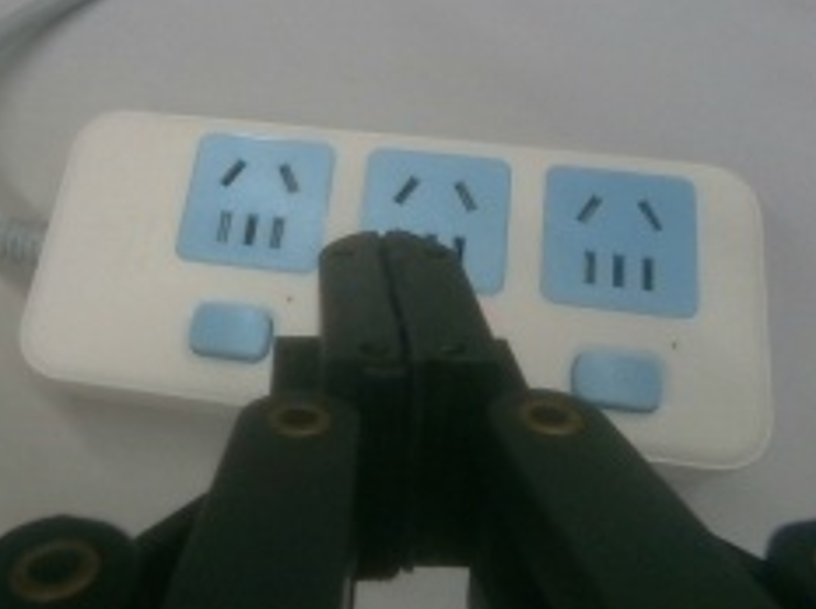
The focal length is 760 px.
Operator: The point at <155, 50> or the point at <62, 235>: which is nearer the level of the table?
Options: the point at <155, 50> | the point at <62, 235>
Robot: the point at <155, 50>
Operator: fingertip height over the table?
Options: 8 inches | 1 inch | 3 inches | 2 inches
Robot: 3 inches
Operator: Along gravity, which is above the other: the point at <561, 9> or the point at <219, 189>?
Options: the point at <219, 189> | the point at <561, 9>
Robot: the point at <219, 189>
